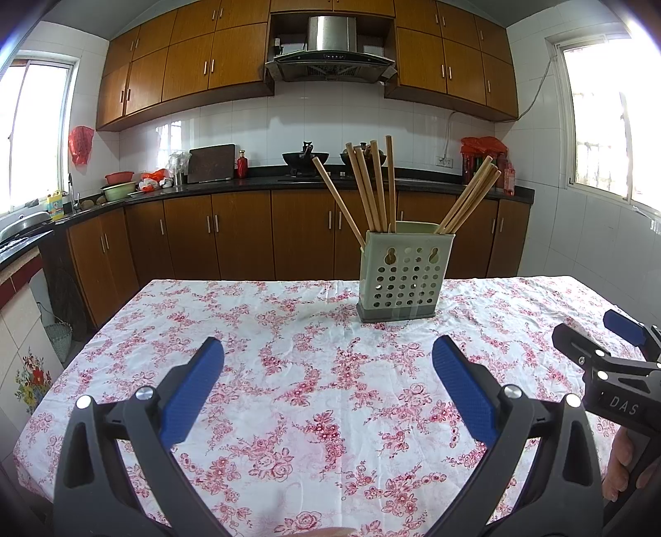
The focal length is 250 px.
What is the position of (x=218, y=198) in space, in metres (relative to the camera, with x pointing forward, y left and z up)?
(1.398, 0.673, 0.432)

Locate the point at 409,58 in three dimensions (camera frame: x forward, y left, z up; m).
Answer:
(1.251, -0.566, 1.486)

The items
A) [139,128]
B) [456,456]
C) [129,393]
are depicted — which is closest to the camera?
[456,456]

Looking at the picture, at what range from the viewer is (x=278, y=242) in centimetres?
152.5

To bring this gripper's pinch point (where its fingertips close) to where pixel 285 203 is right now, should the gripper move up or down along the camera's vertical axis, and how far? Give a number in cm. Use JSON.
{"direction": "up", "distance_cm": 42.5}

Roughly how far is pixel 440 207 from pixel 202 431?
5.384 feet

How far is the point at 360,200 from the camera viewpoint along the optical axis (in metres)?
1.455

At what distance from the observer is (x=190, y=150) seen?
1724 millimetres

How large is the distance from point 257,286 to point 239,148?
5.762 ft

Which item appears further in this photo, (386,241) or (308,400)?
(386,241)

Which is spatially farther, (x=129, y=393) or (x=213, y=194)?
(x=213, y=194)

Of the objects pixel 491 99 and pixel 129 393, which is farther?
pixel 491 99

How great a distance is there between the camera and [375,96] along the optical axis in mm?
1682

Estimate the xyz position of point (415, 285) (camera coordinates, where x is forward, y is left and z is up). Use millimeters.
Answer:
(367, -131, -23)

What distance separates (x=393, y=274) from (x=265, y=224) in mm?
1251

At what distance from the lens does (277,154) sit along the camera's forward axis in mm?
1837

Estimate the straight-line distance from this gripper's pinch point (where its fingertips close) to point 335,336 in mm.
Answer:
226

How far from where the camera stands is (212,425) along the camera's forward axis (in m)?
0.198

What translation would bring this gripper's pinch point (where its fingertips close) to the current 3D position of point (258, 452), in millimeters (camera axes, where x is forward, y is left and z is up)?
(47, 63, -130)

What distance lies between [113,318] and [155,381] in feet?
0.698

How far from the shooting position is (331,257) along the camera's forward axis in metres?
1.582

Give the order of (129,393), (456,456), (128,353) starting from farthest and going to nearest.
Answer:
(128,353), (129,393), (456,456)

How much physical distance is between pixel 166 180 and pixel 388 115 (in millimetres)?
1923

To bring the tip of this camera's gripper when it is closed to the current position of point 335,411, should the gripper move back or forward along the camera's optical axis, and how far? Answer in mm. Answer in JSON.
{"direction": "forward", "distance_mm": 99}

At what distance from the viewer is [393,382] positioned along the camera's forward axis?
26.7 centimetres

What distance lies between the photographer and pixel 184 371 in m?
0.080

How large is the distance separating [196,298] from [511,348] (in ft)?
1.787
